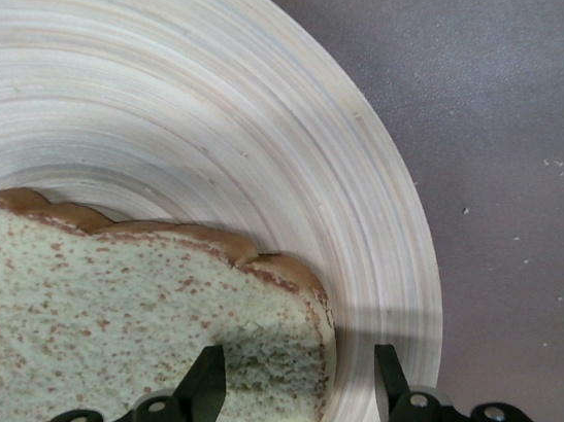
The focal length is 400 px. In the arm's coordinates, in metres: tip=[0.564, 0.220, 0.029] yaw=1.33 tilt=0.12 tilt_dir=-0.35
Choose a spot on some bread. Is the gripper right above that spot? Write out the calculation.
Bread: pixel (127, 299)
Where the gripper would land: (299, 362)
Error right in the image ~ -0.063 m
Error up in the image ~ 0.032 m
Image right, in the arm's axes = (cos(yaw), sin(yaw)) = (cos(1.33), sin(1.33)) = (0.238, 0.971)
Image up, in the arm's axes = (-sin(yaw), cos(yaw)) = (-0.971, 0.238)
Move = error right * image right + error up * image up = -0.063 * (0.238, 0.971) + 0.032 * (-0.971, 0.238) = (-0.046, -0.054) m
Target = tip + move = (0.564, 0.220) + (-0.046, -0.054) = (0.518, 0.166) m
Length of the move = sqrt((-0.046)**2 + (-0.054)**2) = 0.071 m
Lined up (within 0.02 m)? 0.071 >= 0.02, so no
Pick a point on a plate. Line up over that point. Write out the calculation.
Plate: pixel (199, 125)
Where the gripper would land: (299, 362)
Error right in the image ~ -0.034 m
Error up in the image ~ 0.096 m
Image right, in the arm's axes = (cos(yaw), sin(yaw)) = (cos(1.33), sin(1.33)) = (0.238, 0.971)
Image up, in the arm's axes = (-sin(yaw), cos(yaw)) = (-0.971, 0.238)
Move = error right * image right + error up * image up = -0.034 * (0.238, 0.971) + 0.096 * (-0.971, 0.238) = (-0.101, -0.010) m
Target = tip + move = (0.564, 0.220) + (-0.101, -0.010) = (0.463, 0.210) m
Length of the move = sqrt((-0.101)**2 + (-0.010)**2) = 0.101 m
Already lined up (within 0.02 m)? 0.101 >= 0.02, so no
